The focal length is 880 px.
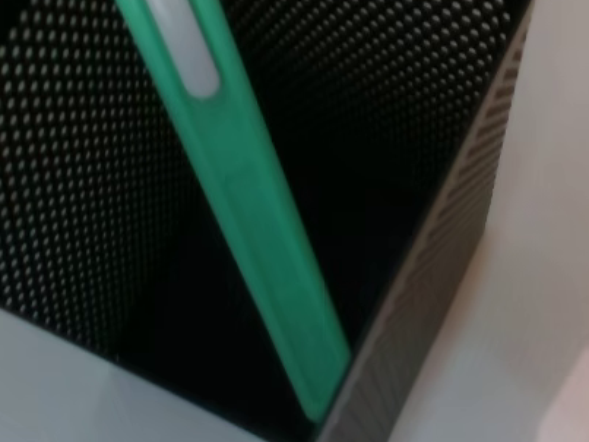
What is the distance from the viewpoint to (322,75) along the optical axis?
17.9cm

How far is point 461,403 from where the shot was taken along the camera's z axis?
8.15 inches

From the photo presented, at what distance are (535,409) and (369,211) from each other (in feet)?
0.205

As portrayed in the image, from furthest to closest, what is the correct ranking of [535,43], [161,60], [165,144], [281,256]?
[535,43] > [165,144] > [281,256] > [161,60]

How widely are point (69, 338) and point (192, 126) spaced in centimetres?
6.2

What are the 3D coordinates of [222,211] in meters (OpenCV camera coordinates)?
(-0.013, -0.002, 0.157)

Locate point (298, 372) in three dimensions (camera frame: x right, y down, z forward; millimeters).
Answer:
(1, 30, 175)

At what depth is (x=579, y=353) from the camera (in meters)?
0.207

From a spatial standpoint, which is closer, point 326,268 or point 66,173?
point 66,173

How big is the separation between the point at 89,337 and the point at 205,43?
0.084 meters

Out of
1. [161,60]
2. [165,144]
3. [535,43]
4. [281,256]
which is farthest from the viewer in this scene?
[535,43]

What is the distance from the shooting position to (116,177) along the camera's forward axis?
0.182 meters

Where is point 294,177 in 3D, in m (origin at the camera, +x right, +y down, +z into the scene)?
(0.000, -0.011, 0.228)

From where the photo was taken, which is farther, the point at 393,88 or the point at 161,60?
the point at 393,88

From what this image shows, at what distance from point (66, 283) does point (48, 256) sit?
0.012 m

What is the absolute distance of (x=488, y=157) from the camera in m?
0.153

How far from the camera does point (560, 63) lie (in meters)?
0.231

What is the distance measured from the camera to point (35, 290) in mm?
169

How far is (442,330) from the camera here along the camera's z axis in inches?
8.41

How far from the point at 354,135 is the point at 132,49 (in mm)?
56

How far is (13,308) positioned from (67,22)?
0.172 feet

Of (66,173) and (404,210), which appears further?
(404,210)

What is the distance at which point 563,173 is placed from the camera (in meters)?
0.222
